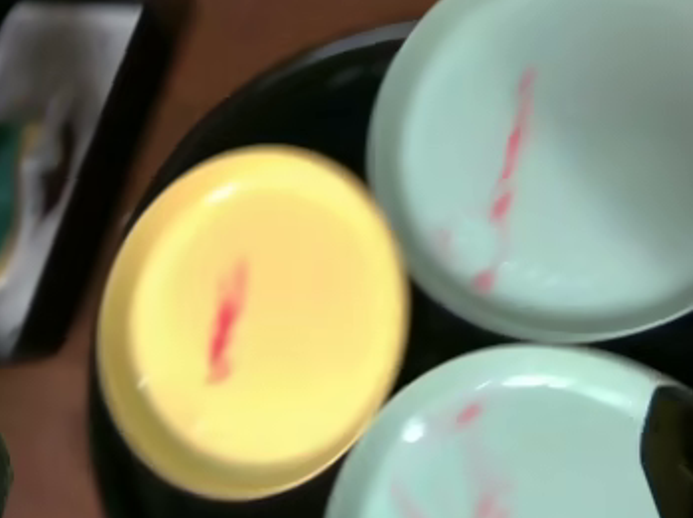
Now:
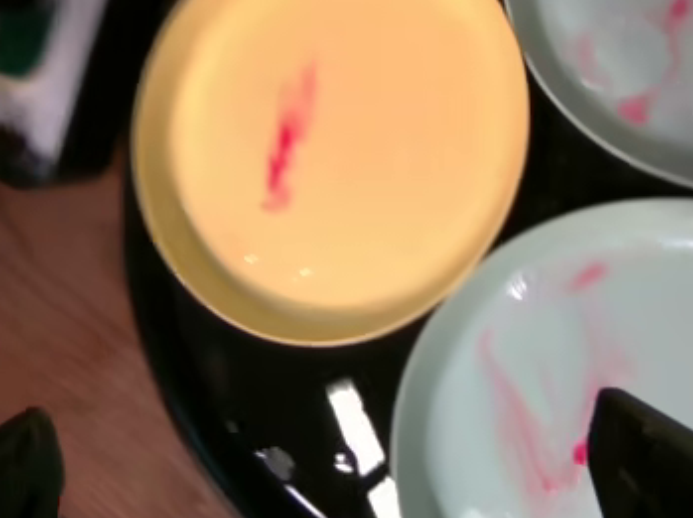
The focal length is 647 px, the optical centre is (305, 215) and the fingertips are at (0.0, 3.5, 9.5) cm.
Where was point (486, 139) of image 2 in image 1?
[377, 312]
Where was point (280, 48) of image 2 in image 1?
[217, 251]
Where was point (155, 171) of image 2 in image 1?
[118, 359]
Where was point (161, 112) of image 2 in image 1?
[122, 307]
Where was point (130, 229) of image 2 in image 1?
[93, 415]
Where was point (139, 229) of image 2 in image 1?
[102, 413]
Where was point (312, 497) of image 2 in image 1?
out of view
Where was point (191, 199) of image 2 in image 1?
[148, 380]
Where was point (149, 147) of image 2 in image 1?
[112, 338]
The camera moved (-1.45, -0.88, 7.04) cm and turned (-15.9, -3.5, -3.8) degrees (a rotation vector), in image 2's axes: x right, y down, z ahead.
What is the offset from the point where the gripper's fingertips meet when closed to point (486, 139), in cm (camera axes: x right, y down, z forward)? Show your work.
In image 1: (377, 312)
Lens distortion: small
With the camera's turn undone = (377, 312) rotated by (15.9, 3.5, 3.8) degrees = (417, 137)
Parallax in x = 417 - 486 = -69 px
Pixels from centre = 417 - 305 = 112 px
Depth = (focal length * move right - pixels from centre * move ahead) / parallax = (647 * (-1.45) - 112 * 7.04) / (-69) = (-938.15 - 788.48) / (-69) = -1726.63 / (-69) = 25.0 cm
Right of the camera = (x - centre x) * depth / focal length = (486 - 305) * 25.0 / 647 = 7.0 cm
Down from the camera = (y - centre y) * depth / focal length = (139 - 215) * 25.0 / 647 = -2.9 cm
Offset = (right, down, depth) - fingertips = (7.0, -2.9, 25.0) - (0.0, 3.5, 9.5) = (7.0, -6.4, 15.5) cm
Between the fingers? no
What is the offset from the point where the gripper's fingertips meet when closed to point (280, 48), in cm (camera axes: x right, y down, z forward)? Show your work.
In image 1: (217, 251)
Lens distortion: small
With the camera's turn undone = (217, 251) rotated by (15.9, 3.5, 3.8) degrees = (259, 65)
Parallax in x = 259 - 280 = -21 px
Pixels from centre = 259 - 305 = -46 px
Depth = (focal length * move right - pixels from centre * move ahead) / parallax = (647 * (-1.45) - (-46) * 7.04) / (-21) = (-938.15 - (-323.84)) / (-21) = -614.31 / (-21) = 29.3 cm
Right of the camera = (x - centre x) * depth / focal length = (280 - 305) * 29.3 / 647 = -1.1 cm
Down from the camera = (y - centre y) * depth / focal length = (48 - 215) * 29.3 / 647 = -7.6 cm
Offset = (right, down, depth) - fingertips = (-1.1, -7.6, 29.3) - (0.0, 3.5, 9.5) = (-1.1, -11.1, 19.8) cm
Between the fingers? no
